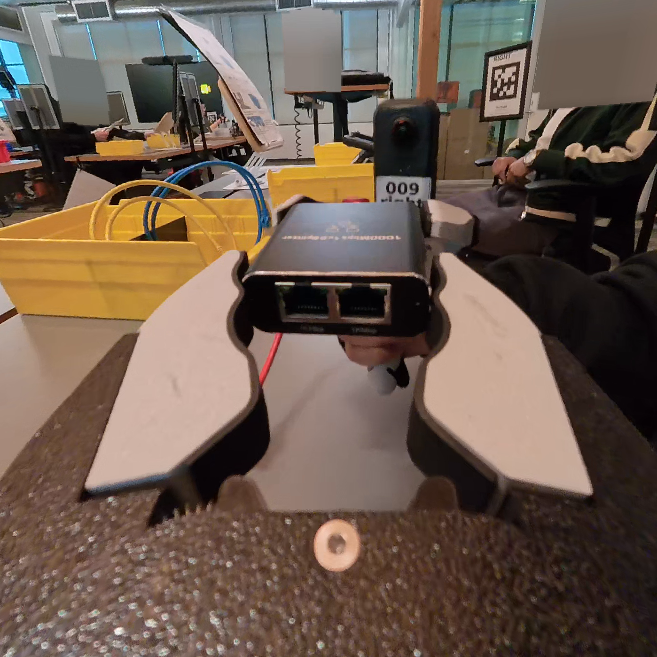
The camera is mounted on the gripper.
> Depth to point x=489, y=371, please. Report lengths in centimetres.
Close to 8.0 cm.
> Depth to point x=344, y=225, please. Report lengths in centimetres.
Close to 12.5 cm.
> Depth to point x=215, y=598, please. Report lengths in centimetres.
Close to 4.9 cm.
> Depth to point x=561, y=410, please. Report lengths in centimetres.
Close to 7.2 cm.
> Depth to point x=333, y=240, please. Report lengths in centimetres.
Close to 11.8 cm.
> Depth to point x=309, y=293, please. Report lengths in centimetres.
Close to 10.8 cm.
